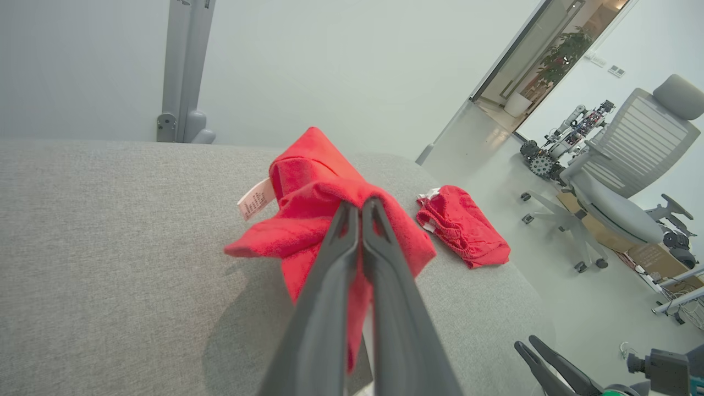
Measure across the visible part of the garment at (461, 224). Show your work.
Physical size ≈ 19.0 cm
Opposite edges: (426, 194), (505, 262)
Size in the image = √((505 - 426)² + (262 - 194)²) = 104 px
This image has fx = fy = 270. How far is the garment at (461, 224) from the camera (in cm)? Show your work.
Distance from the camera = focal length × physical size / size in the image = 270 × 19.0 / 104 = 49.3 cm
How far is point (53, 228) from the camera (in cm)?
19.6
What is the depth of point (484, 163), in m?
2.290
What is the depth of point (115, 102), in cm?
49.5
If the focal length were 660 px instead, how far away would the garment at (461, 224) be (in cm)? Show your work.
Distance from the camera = focal length × physical size / size in the image = 660 × 19.0 / 104 = 120.6 cm
